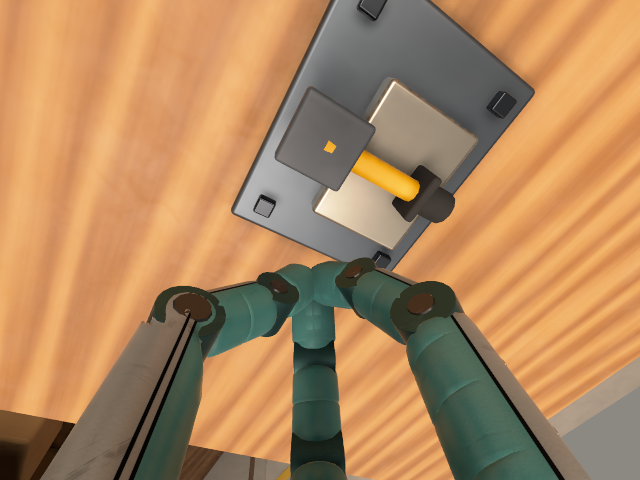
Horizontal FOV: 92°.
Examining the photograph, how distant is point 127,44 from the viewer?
0.226m

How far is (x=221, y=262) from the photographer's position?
1.068 feet

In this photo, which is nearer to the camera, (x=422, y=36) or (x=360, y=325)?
(x=422, y=36)

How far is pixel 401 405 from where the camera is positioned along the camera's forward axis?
19.09 inches

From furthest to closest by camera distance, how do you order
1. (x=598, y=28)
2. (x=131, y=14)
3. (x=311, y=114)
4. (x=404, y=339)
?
(x=598, y=28) > (x=131, y=14) > (x=311, y=114) > (x=404, y=339)

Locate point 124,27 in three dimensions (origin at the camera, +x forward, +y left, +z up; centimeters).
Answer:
(22.1, 13.9, 15.1)

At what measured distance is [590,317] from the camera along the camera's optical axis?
1.382 ft

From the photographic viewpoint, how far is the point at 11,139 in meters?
0.250

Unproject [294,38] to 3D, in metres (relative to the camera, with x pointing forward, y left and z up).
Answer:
(0.233, 0.019, 0.151)

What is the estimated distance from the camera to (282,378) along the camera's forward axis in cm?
42.7

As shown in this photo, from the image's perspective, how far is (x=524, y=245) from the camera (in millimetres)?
350

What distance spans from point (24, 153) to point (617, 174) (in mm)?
550

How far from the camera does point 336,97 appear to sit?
0.798ft

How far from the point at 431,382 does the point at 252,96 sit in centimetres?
24.8

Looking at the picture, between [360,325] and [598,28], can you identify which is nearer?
[598,28]

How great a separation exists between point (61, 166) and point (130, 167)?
0.056m

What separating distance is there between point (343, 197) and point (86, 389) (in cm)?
42.1

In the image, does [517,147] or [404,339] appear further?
[517,147]

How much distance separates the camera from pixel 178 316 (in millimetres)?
76

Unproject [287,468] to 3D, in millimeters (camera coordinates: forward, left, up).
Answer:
(2085, 218, -1535)

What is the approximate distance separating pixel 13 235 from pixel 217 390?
29.1cm

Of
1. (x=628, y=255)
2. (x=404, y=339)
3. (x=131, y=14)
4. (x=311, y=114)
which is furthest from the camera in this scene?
(x=628, y=255)

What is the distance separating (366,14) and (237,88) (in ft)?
0.356
